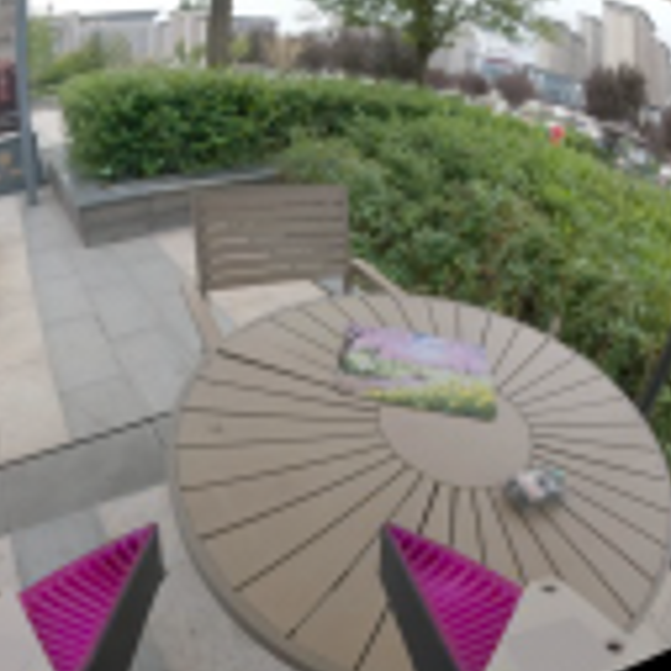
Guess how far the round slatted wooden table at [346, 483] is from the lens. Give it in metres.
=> 0.57 meters
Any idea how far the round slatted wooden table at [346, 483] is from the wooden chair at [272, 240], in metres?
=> 0.97 meters
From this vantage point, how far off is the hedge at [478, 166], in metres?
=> 2.95 meters
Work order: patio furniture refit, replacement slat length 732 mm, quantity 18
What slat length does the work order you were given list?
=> 732 mm
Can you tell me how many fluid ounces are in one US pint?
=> There are 16 US fluid ounces in one US pint.
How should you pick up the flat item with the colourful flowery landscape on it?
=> Gently by its edge, without bending it
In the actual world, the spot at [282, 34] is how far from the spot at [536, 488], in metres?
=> 6.28 meters
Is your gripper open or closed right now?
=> The gripper is open.
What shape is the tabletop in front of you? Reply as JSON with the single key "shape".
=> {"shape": "round"}
